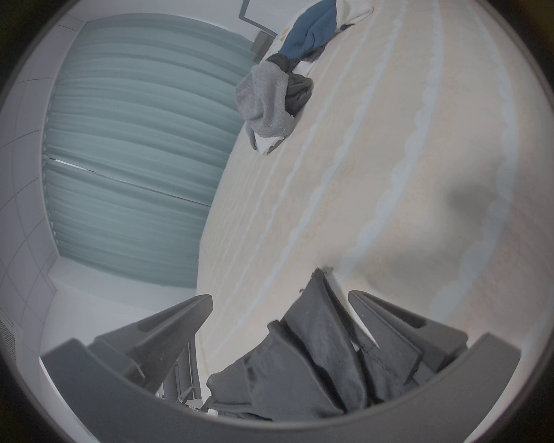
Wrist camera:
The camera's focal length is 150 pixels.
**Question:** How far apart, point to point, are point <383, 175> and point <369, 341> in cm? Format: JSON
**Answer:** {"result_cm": 13.4}

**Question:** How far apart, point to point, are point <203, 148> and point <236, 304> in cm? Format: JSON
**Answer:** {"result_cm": 143.1}

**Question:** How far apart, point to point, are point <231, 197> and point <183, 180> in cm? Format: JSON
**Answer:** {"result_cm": 112.2}

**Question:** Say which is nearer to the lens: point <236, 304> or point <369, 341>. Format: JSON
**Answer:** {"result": "point <369, 341>"}

